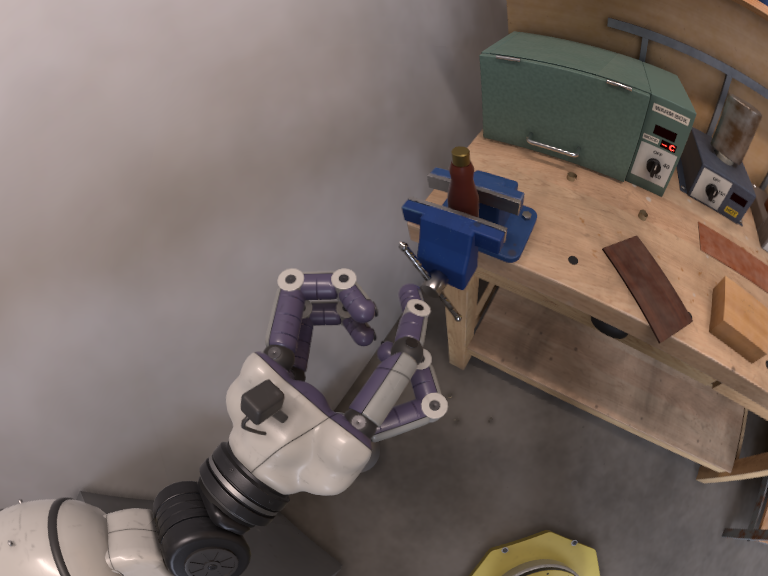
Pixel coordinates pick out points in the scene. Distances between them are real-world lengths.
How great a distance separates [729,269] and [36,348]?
4.201ft

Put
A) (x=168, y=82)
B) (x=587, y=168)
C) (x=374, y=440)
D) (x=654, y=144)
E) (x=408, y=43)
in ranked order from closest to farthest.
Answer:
(x=374, y=440)
(x=168, y=82)
(x=654, y=144)
(x=587, y=168)
(x=408, y=43)

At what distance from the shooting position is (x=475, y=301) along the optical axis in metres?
0.85

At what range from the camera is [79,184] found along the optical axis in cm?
28.3

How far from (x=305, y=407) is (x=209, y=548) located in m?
0.16

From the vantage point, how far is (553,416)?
3.470ft

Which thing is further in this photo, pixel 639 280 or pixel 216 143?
pixel 216 143

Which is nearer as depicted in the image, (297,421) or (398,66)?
(297,421)

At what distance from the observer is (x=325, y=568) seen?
31.54 inches

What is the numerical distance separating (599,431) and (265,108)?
1.52 m

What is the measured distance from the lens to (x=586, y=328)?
0.98m

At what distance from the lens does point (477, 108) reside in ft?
4.18

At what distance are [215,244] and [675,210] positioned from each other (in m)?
0.97

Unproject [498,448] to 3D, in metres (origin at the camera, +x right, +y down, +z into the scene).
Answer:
(0.448, 0.628, 1.050)

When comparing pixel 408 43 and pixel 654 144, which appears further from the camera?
pixel 408 43

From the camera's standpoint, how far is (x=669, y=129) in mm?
353

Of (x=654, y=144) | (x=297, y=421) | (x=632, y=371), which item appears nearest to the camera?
(x=297, y=421)

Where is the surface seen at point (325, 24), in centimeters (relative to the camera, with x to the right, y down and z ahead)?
(-12.7, -57.3, 49.8)

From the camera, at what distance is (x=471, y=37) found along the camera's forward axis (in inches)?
38.17

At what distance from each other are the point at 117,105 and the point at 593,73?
79.7cm

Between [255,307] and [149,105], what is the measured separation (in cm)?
50.5

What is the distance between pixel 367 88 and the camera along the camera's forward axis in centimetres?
69.4

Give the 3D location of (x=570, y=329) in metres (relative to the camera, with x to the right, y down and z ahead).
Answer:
(0.684, 0.152, 0.994)
